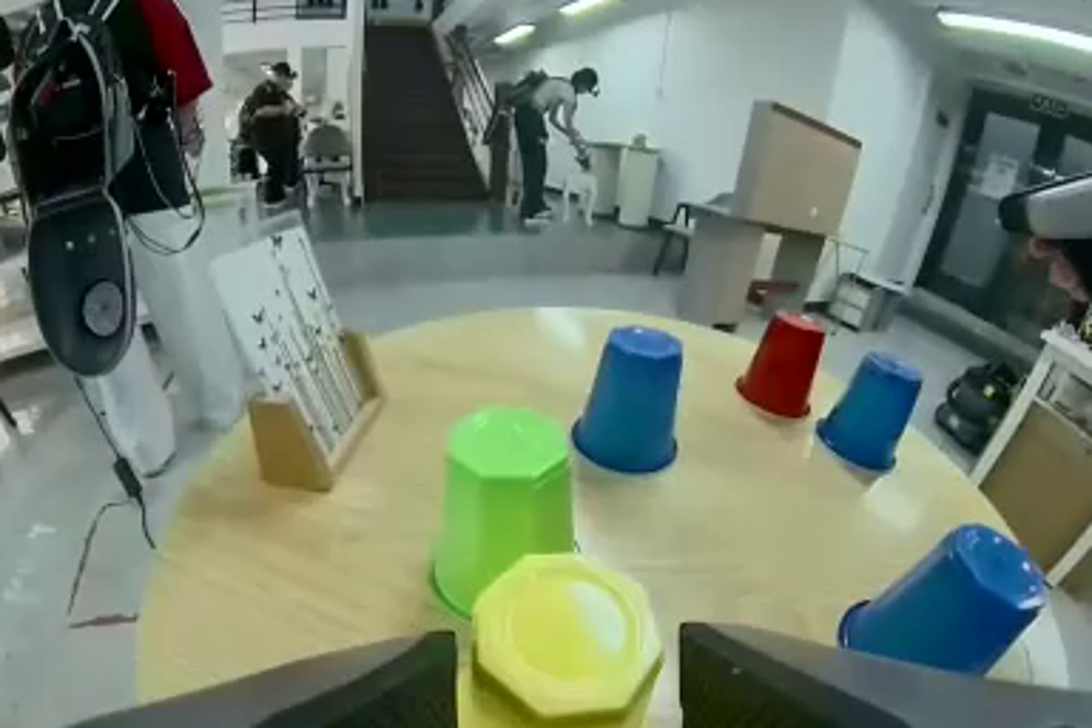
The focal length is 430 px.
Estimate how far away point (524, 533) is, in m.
0.154
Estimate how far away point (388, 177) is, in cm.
381.1
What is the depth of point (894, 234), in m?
3.130
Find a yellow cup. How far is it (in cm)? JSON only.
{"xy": [561, 686], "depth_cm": 8.2}
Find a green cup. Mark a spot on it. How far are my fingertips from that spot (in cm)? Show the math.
Where the fingertips would meet: pixel (585, 624), depth ≈ 11.0 cm
Green cup: pixel (501, 507), depth ≈ 14.7 cm
Ahead = object depth − fingertip depth = 14.7 − 11.0 = 3.7 cm
Right of the fingertips ≈ -2.7 cm
Down from the fingertips ≈ -2.5 cm
Straight-line distance = √(ahead² + right² + down²) = √(3.7² + (-2.7)² + (-2.5)²) = 5.2 cm
